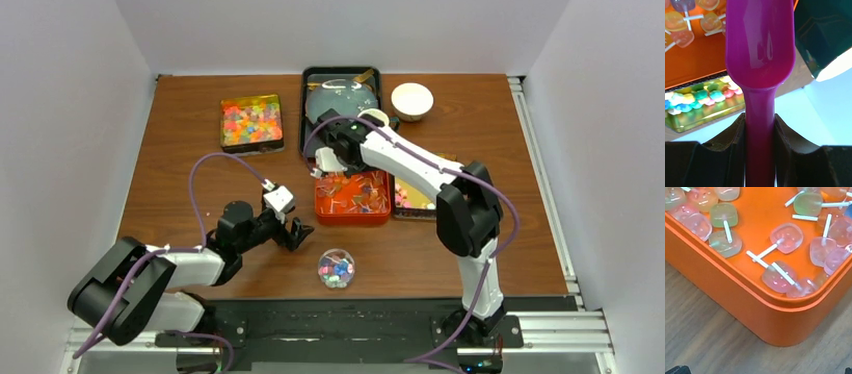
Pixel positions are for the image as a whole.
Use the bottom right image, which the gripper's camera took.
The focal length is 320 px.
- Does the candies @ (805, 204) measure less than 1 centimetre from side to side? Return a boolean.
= false
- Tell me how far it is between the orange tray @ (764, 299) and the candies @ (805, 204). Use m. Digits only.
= 0.127
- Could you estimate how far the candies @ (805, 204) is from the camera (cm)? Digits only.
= 25.1
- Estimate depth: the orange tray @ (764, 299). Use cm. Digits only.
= 15.7
